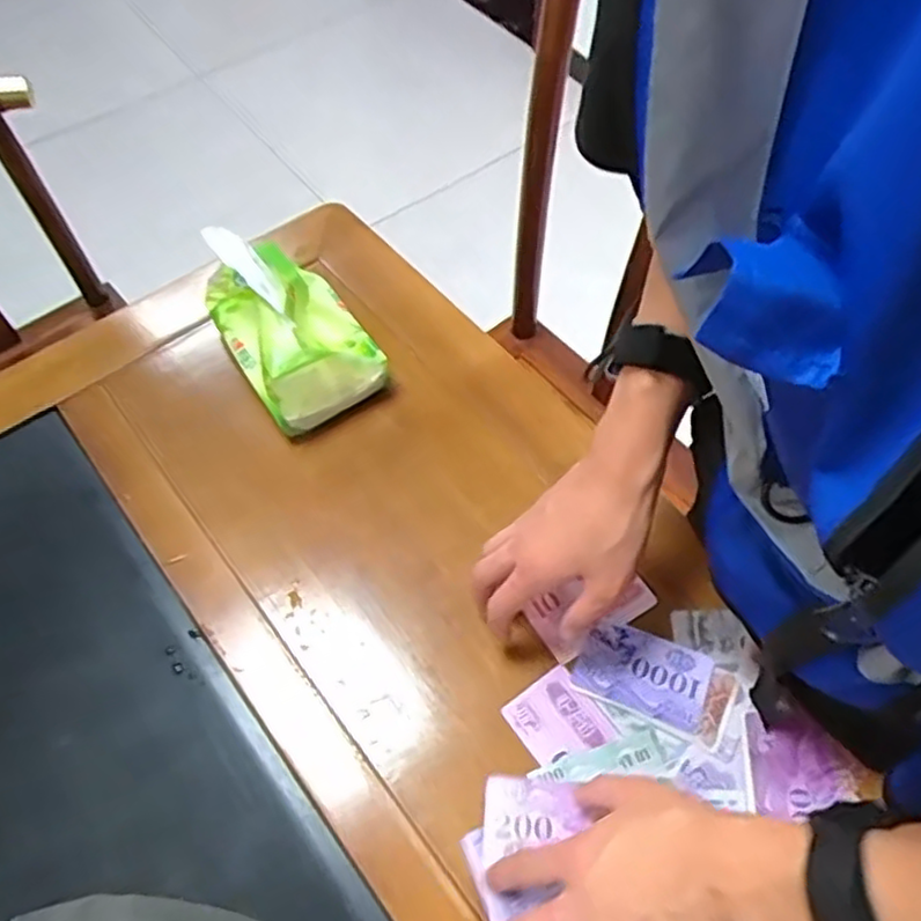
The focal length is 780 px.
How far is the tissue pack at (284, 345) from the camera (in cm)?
64.2
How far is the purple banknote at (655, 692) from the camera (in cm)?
52.7
